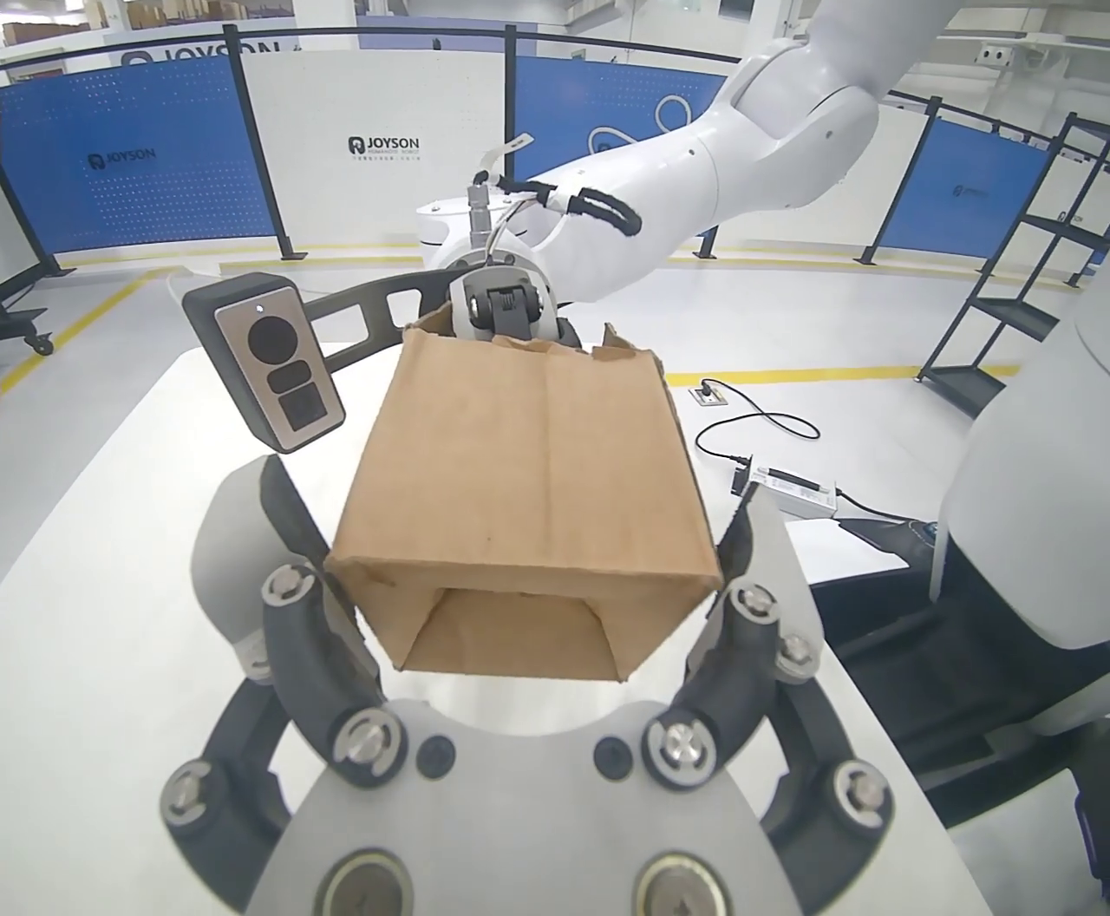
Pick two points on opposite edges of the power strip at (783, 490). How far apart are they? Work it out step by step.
Physical size ≈ 28.5 cm
Edges: (734, 476), (837, 505)
Apparent size = √((837 - 734)² + (505 - 476)²) = 107 px
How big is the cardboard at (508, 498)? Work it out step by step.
Physical size ≈ 8.0 cm
Edges: (353, 480), (706, 522)
Apparent size = √((706 - 353)² + (522 - 480)²) = 355 px
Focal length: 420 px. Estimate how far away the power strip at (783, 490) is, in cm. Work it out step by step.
Distance = focal length × physical size / apparent size = 420 × 28.5 / 107 = 111.9 cm
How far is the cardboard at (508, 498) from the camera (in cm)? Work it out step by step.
Distance = focal length × physical size / apparent size = 420 × 8.0 / 355 = 9.5 cm
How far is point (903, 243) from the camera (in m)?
3.110
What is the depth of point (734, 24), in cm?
352.9
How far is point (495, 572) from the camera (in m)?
0.085
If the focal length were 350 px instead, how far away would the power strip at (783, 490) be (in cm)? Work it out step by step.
Distance = focal length × physical size / apparent size = 350 × 28.5 / 107 = 93.2 cm
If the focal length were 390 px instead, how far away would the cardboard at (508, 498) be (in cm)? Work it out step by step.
Distance = focal length × physical size / apparent size = 390 × 8.0 / 355 = 8.8 cm
